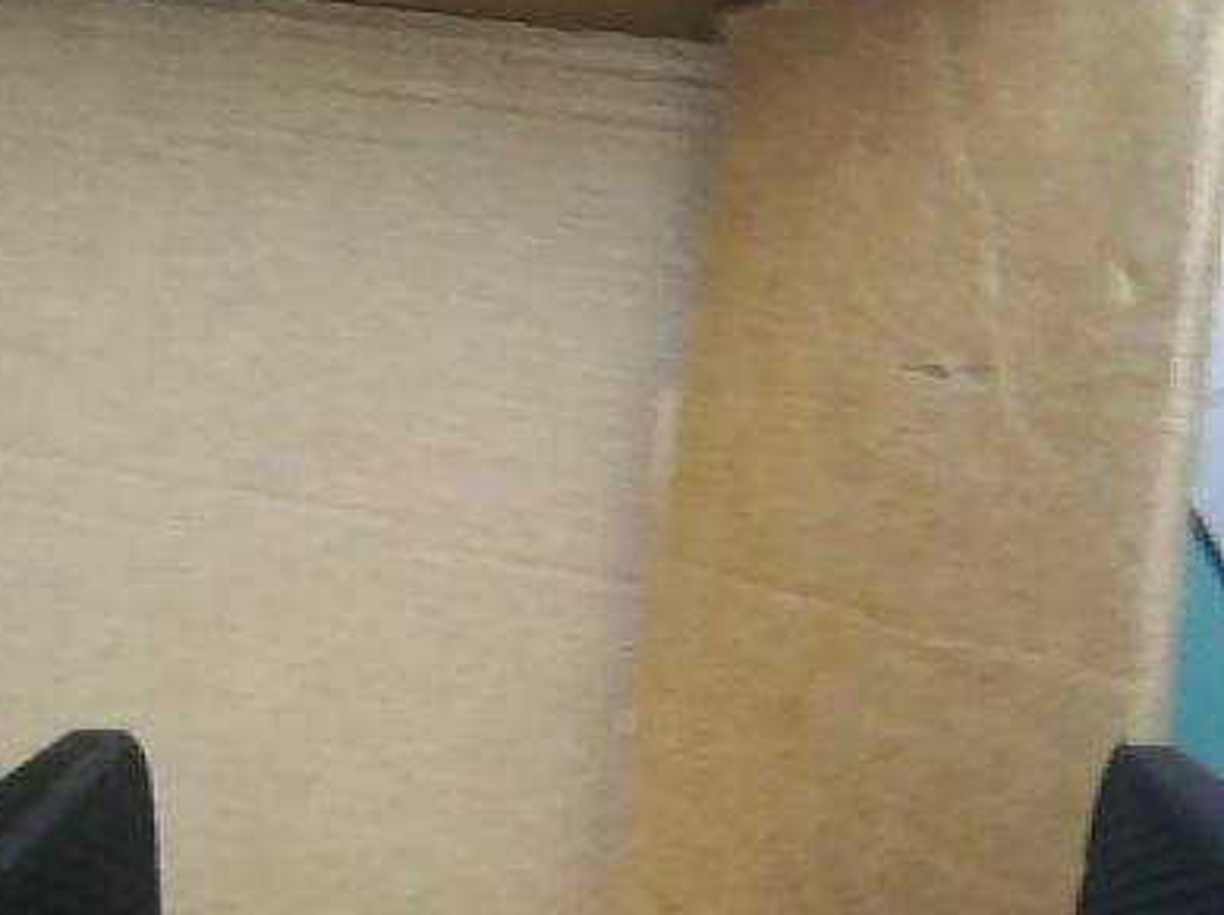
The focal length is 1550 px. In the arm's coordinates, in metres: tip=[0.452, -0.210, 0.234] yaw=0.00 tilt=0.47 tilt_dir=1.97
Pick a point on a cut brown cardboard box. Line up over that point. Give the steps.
Cut brown cardboard box: pixel (212, 215)
Where the gripper would land: (779, 686)
Offset right in the image ≈ -0.108 m
Offset up in the image ≈ 0.085 m
Image right, in the arm's axes = (cos(yaw), sin(yaw)) = (cos(0.00), sin(0.00)) = (1.000, 0.000)
Image up, in the arm's axes = (-sin(yaw), cos(yaw)) = (0.000, 1.000)
Move = offset right × image right + offset up × image up = -0.108 × (1.000, 0.000) + 0.085 × (0.000, 1.000) = (-0.108, 0.085) m
New position = tip + move = (0.452, -0.210) + (-0.108, 0.085) = (0.344, -0.125) m
Distance to move = √((-0.108)² + 0.085²) = 0.137 m
Lined up before the move (within 0.02 m)? 0.137 ≥ 0.02, so no
